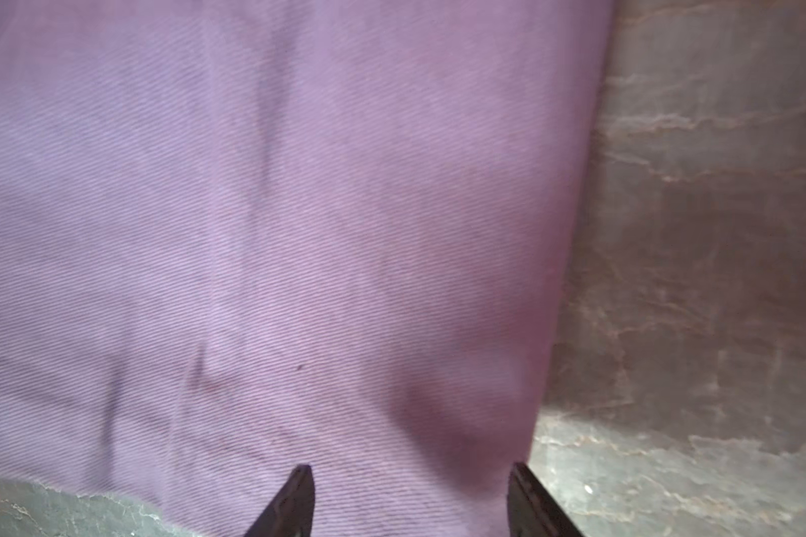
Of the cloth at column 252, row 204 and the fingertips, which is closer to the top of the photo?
the cloth at column 252, row 204
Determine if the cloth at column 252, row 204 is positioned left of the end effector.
yep
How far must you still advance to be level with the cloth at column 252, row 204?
61 mm
